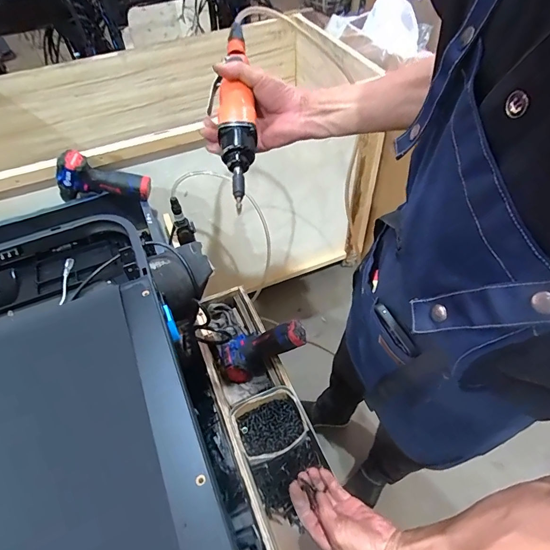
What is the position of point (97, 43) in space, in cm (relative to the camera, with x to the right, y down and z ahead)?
(-67.1, -87.6, 141.7)

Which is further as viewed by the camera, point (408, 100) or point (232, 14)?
point (232, 14)

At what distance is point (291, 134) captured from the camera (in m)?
0.485

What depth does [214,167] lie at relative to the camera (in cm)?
104.2

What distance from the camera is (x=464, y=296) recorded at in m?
0.277

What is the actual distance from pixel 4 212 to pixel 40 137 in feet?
2.156

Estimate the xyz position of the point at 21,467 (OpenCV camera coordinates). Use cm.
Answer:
(-39.2, 29.7, 58.0)

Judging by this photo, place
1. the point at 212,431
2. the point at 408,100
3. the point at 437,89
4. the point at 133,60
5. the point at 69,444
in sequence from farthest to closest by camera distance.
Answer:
1. the point at 133,60
2. the point at 212,431
3. the point at 69,444
4. the point at 408,100
5. the point at 437,89

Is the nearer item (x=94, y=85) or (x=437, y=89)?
(x=437, y=89)

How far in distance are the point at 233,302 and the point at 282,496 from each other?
0.446 m

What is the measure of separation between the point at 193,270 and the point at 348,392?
0.739 meters

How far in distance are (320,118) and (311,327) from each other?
3.677ft

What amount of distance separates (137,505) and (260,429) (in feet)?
0.774

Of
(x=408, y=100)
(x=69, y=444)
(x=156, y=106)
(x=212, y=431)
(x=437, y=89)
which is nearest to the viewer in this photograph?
(x=437, y=89)

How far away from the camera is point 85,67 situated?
50.17 inches

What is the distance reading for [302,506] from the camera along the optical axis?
0.538 meters

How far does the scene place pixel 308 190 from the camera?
1.291 metres

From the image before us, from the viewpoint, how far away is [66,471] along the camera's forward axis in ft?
1.981

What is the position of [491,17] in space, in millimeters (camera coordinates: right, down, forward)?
(146, -174, 253)

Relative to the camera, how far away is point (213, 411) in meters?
0.791

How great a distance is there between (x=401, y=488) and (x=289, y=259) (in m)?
0.824

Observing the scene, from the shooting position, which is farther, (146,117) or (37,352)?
(146,117)

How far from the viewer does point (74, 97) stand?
4.376 ft
